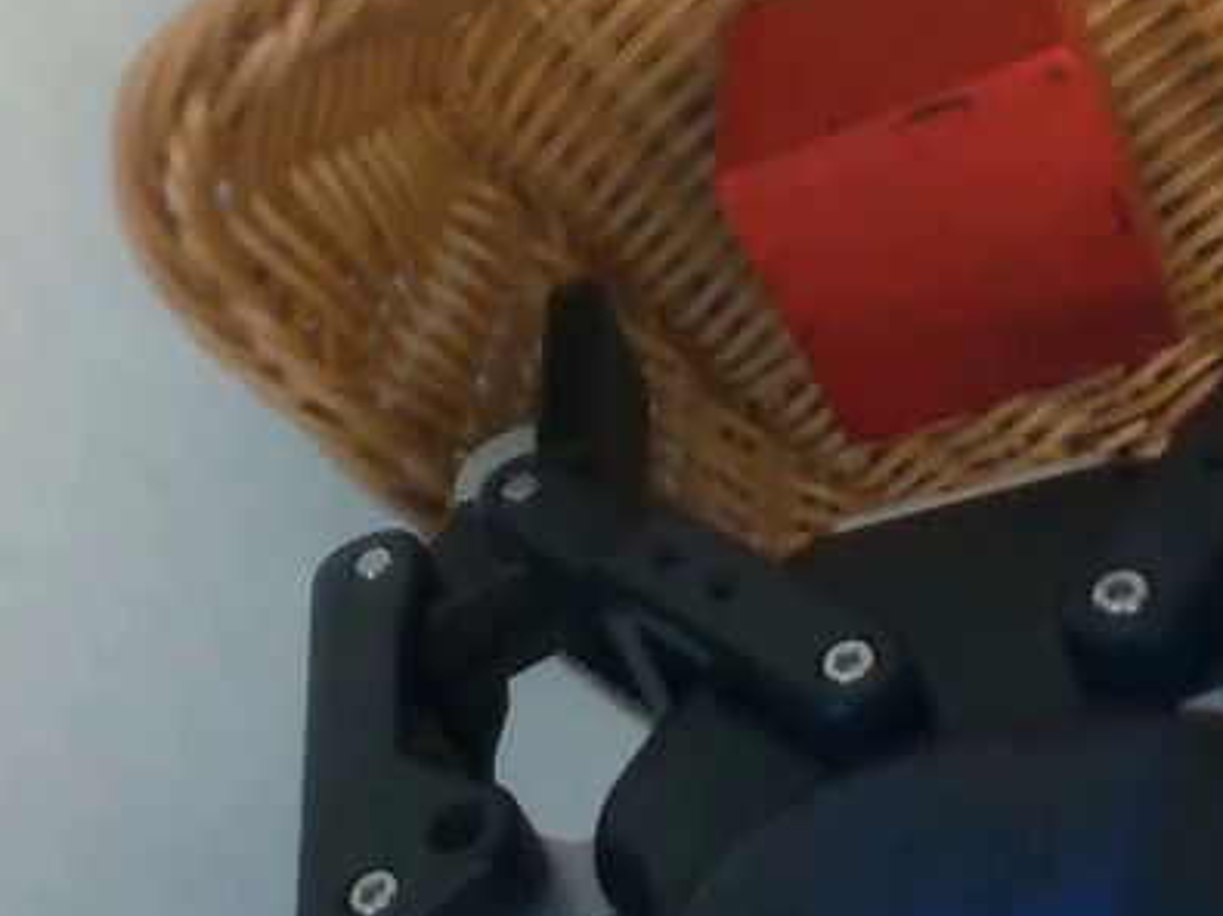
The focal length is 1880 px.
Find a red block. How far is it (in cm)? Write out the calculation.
Location: (930, 193)
Edges: (748, 246), (1115, 113)
Span in pixels = sqrt((1115 - 748)**2 + (246 - 113)**2) = 390 px
Actual span ~ 4.9 cm
Distance = focal length * actual span / span in pixels = 1880 * 4.9 / 390 = 23.6 cm
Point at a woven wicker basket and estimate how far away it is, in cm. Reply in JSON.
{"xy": [428, 116], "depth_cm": 29.4}
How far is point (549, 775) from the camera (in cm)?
41.2
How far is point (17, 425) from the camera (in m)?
0.36
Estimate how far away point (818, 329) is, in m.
0.25
